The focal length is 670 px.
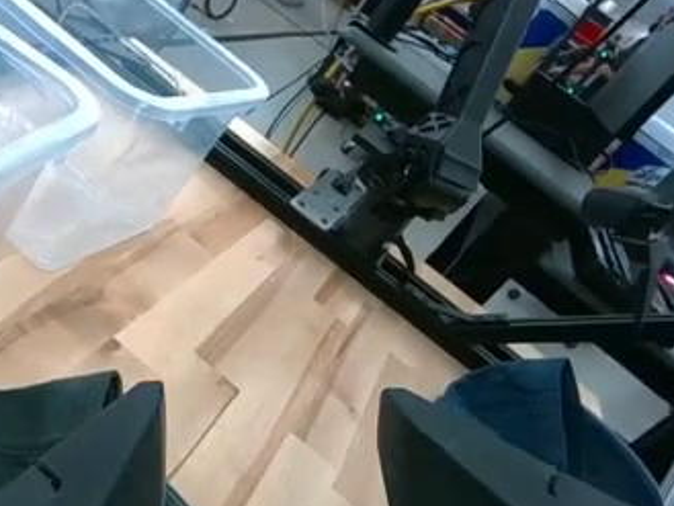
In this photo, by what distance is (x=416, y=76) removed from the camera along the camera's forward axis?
3.377 ft

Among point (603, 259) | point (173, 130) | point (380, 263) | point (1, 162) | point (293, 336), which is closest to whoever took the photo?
point (1, 162)

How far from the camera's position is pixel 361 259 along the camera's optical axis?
726 mm

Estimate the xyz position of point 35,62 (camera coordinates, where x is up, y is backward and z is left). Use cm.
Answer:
(9.3, -30.7, 14.5)

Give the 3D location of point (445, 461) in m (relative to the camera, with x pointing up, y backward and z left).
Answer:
(-0.026, -0.083, -0.013)

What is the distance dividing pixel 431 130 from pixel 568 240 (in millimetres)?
472

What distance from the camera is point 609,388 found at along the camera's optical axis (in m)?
0.973

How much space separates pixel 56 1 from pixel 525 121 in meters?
0.835

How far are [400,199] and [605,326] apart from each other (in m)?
0.230

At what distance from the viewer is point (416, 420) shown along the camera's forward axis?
92mm

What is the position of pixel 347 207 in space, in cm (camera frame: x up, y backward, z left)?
(5.0, -77.7, -0.8)

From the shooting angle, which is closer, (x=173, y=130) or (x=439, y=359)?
(x=173, y=130)

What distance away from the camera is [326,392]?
0.528 meters

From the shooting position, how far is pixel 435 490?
86 millimetres

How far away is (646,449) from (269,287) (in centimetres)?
43.4

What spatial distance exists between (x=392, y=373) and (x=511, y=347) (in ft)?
0.891

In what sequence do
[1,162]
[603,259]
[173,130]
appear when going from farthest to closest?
1. [603,259]
2. [173,130]
3. [1,162]

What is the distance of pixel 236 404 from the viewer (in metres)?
0.445

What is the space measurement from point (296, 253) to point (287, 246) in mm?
11

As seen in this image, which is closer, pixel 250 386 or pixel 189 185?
pixel 250 386

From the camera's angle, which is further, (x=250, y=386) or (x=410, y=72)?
(x=410, y=72)

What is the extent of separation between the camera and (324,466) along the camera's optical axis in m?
0.454

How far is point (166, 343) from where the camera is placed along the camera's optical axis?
44.9 centimetres
